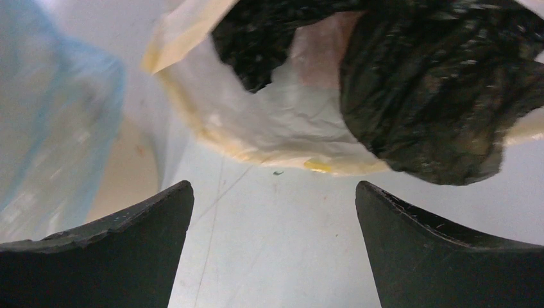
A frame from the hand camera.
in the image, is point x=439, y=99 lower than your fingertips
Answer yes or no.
no
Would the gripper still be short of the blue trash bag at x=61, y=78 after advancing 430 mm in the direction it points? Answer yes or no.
no
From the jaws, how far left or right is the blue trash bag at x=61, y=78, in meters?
0.292 m to the left
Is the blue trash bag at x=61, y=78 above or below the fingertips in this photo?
above
